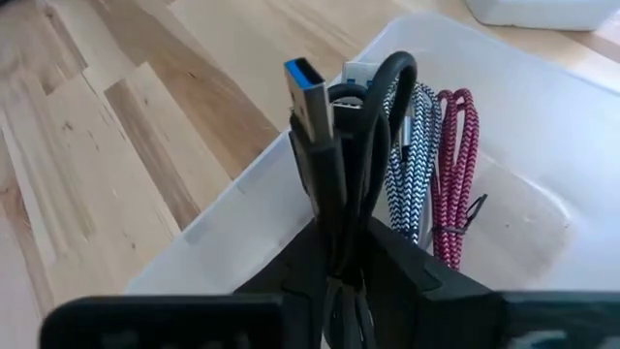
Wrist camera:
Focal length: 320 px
TCP to the container seen at (543,237) along tool axis (cm) ... 4
finger alignment to the container seen at (543,237) (cm) ... 11 right / 3 down
